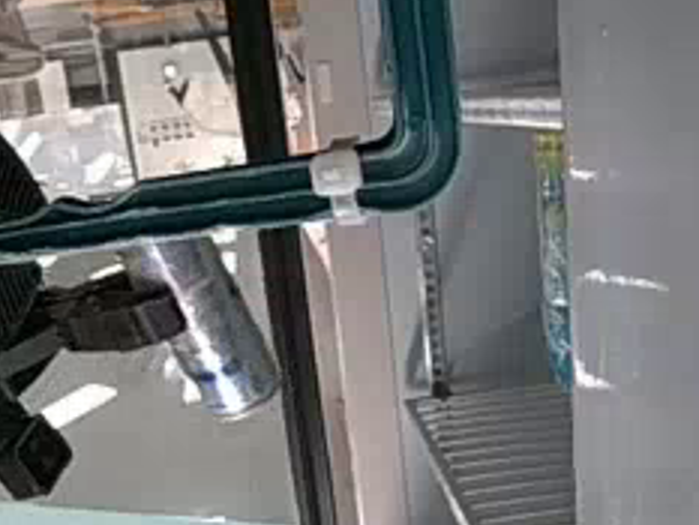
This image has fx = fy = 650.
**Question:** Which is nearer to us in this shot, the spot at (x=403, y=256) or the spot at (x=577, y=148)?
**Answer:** The spot at (x=577, y=148).

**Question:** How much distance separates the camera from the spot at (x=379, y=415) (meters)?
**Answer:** Approximately 0.669 metres.

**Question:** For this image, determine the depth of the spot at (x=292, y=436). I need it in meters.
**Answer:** Approximately 0.682 metres.

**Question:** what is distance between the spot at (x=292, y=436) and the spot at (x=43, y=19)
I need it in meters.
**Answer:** Approximately 0.511 metres.

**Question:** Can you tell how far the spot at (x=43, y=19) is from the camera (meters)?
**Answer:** Approximately 0.636 metres.

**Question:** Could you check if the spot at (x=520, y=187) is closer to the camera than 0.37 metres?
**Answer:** No.

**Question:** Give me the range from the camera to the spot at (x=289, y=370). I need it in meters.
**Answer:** Approximately 0.659 metres.

